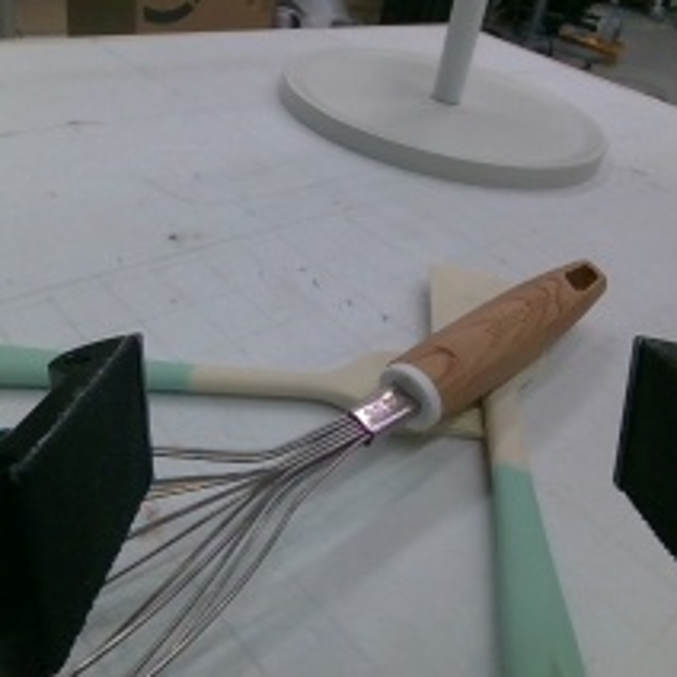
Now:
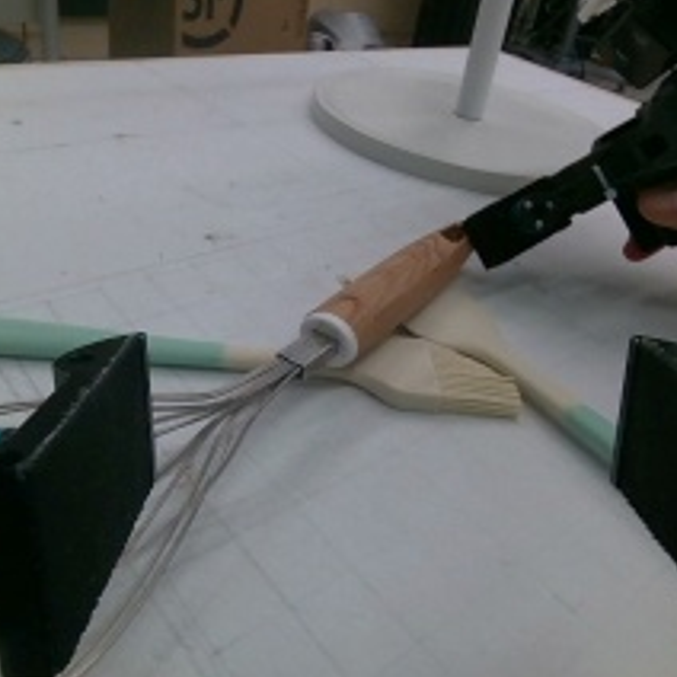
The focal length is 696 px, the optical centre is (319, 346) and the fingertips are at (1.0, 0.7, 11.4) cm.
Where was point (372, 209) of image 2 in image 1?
[348, 203]
